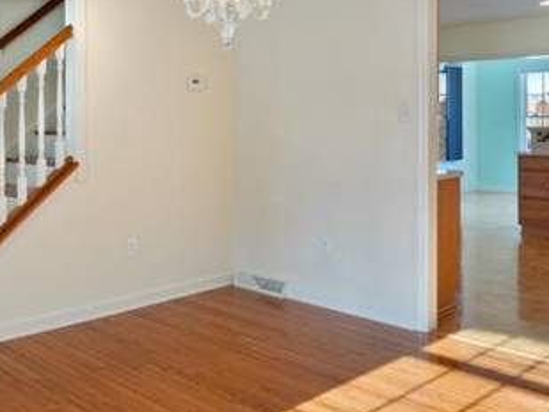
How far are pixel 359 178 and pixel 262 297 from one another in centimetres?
121

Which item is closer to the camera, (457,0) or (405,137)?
(405,137)

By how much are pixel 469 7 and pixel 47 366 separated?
594cm

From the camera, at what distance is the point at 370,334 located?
4.45 m

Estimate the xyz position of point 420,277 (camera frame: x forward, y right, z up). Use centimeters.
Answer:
(453, 90, -44)

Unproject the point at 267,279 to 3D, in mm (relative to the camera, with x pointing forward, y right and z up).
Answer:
(5290, -93, -560)

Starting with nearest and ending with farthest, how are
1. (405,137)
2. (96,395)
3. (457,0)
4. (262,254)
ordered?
(96,395), (405,137), (262,254), (457,0)

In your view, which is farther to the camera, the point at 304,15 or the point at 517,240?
the point at 517,240

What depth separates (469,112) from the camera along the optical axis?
1272cm

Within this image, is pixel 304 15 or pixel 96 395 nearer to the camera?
pixel 96 395

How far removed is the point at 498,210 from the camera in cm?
1037

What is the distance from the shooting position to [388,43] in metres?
4.48

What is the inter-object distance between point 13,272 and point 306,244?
7.17 ft

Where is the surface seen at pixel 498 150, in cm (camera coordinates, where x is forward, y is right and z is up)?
(1246, 387, 108)

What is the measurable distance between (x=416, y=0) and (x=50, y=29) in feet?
9.19

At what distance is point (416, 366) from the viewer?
12.9 ft

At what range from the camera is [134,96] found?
180 inches

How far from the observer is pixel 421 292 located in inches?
178

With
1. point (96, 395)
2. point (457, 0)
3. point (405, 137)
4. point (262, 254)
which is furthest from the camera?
point (457, 0)

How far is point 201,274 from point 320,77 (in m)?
1.81

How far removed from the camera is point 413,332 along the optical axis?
4521 millimetres

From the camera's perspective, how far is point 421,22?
4.32 m

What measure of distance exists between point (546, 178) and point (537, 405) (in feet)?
16.4
